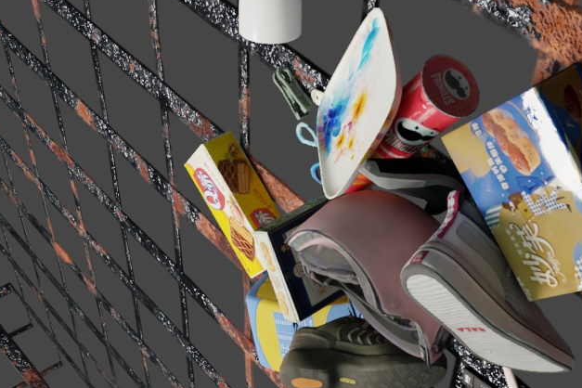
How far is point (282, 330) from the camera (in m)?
1.343
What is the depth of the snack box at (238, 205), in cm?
143.1
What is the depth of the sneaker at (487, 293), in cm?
95.9
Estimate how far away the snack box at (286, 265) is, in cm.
122.0
